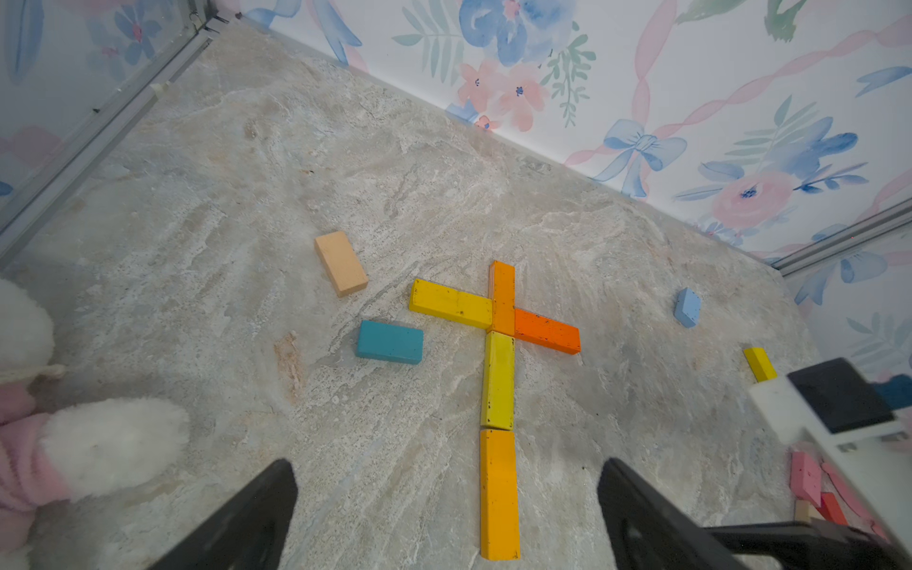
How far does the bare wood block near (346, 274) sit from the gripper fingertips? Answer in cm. 23.9 cm
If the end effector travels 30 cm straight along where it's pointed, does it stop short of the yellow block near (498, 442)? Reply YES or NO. NO
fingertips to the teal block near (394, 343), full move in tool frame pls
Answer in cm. left by 5.1 cm / down by 8.5 cm / forward by 17.7 cm
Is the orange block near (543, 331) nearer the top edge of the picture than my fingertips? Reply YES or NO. YES
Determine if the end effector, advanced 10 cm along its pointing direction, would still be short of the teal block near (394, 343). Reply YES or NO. YES
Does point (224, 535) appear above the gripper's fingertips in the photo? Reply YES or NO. NO
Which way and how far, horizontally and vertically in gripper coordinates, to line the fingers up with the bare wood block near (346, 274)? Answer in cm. left by 9.8 cm / down by 3.8 cm
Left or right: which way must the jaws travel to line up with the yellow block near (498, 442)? right
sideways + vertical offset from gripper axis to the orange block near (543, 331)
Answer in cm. right by 10.6 cm / down by 11.6 cm
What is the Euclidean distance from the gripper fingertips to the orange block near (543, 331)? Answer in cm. 28.8 cm
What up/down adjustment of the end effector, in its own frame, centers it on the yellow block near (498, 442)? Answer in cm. down by 15.9 cm
